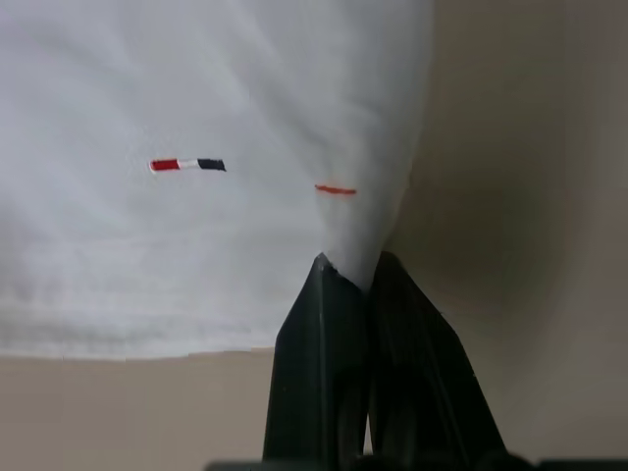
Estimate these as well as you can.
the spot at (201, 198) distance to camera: 11.4 cm
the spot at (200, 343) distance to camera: 12.2 cm
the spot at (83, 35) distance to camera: 11.8 cm
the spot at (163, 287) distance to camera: 12.3 cm
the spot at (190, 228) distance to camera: 11.7 cm
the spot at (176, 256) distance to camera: 12.0 cm
